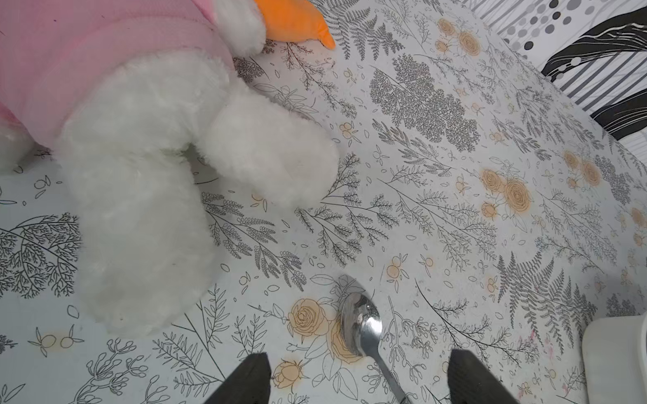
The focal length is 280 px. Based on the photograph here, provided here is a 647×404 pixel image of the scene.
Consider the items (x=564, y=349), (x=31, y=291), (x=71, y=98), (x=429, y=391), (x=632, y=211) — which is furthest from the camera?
(x=632, y=211)

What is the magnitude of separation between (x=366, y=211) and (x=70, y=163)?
0.21 metres

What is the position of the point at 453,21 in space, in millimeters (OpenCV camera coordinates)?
(193, -248, 390)

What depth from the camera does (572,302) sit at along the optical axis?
298 millimetres

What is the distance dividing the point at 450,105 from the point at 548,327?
0.875 feet

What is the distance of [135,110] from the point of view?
6.45 inches

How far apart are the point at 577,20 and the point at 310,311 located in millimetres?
505

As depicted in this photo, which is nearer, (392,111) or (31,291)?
(31,291)

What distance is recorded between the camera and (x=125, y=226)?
6.70 inches

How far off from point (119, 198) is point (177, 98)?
0.203ft

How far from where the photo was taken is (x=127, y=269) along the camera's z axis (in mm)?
168

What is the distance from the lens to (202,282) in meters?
0.19

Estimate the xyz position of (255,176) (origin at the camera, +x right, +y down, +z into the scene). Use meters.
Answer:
(-0.047, -0.017, 0.208)

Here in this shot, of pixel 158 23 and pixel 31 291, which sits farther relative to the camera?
pixel 31 291

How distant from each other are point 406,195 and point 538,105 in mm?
291

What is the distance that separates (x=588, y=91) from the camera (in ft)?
1.32

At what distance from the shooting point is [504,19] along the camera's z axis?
397 mm

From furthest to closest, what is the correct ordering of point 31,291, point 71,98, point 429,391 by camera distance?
point 429,391
point 31,291
point 71,98

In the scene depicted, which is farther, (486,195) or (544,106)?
(544,106)

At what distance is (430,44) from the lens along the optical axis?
362mm

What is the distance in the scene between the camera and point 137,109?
16.4 cm

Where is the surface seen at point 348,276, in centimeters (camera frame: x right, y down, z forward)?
(2.4, 6.2, 24.4)

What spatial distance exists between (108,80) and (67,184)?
0.06 meters
